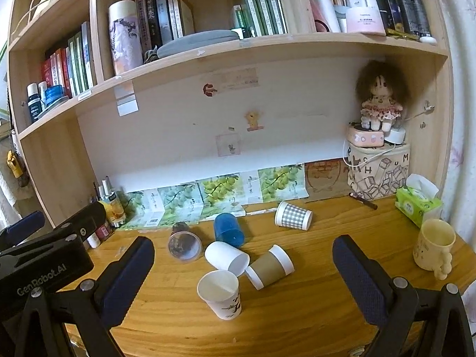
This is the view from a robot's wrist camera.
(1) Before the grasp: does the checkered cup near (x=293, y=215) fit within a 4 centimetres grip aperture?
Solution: no
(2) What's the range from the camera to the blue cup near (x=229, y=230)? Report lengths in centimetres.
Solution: 51.5 centimetres
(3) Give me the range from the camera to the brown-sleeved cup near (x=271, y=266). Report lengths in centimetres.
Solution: 39.0 centimetres
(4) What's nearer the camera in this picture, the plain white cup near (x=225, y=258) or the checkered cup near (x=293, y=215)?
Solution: the plain white cup
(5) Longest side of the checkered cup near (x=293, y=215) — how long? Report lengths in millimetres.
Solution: 98 millimetres
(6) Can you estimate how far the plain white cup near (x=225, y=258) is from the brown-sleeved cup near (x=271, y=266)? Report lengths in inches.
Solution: 4.0 inches
